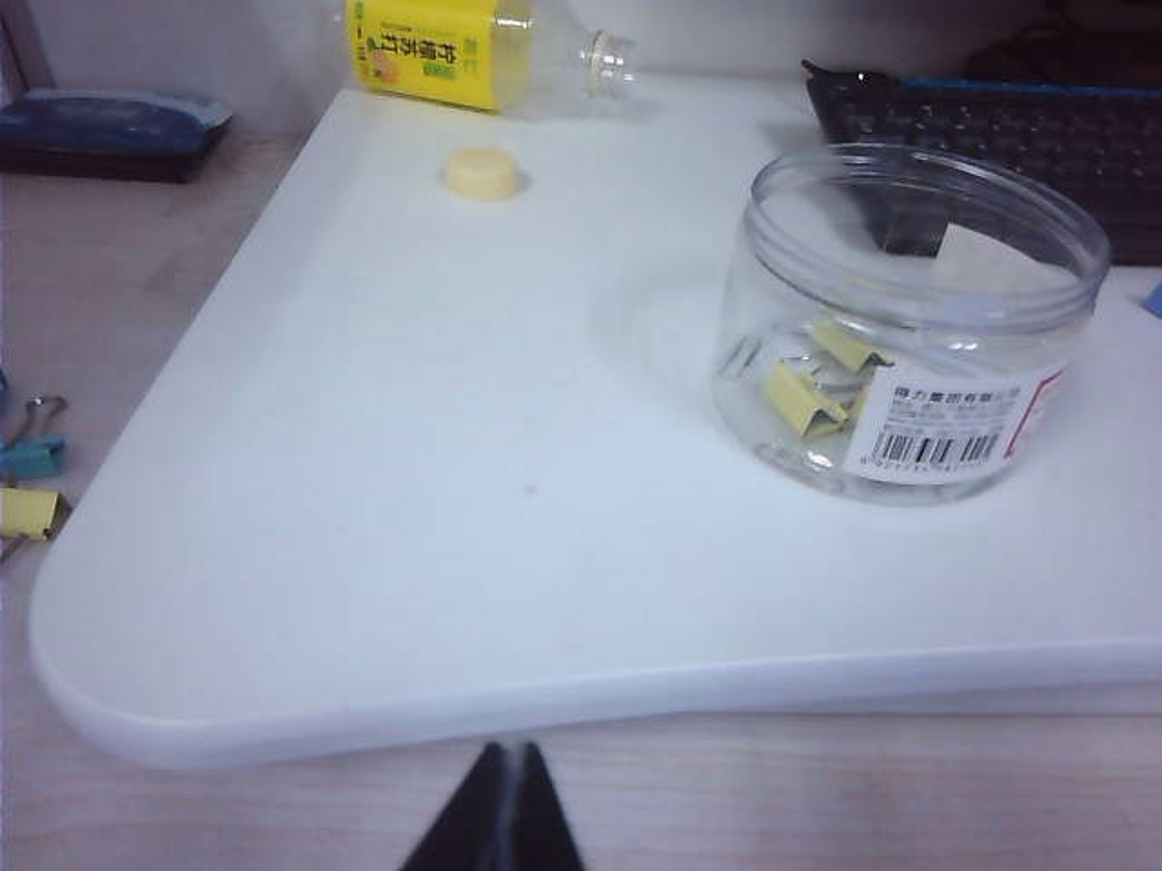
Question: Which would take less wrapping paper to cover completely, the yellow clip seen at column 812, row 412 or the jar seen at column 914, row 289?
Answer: the yellow clip

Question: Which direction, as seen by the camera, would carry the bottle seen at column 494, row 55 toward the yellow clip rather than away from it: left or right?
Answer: right

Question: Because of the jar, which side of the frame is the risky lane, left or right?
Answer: right

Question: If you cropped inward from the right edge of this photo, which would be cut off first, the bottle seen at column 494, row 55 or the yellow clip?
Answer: the yellow clip

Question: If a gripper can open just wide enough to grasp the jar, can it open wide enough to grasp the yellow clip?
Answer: yes

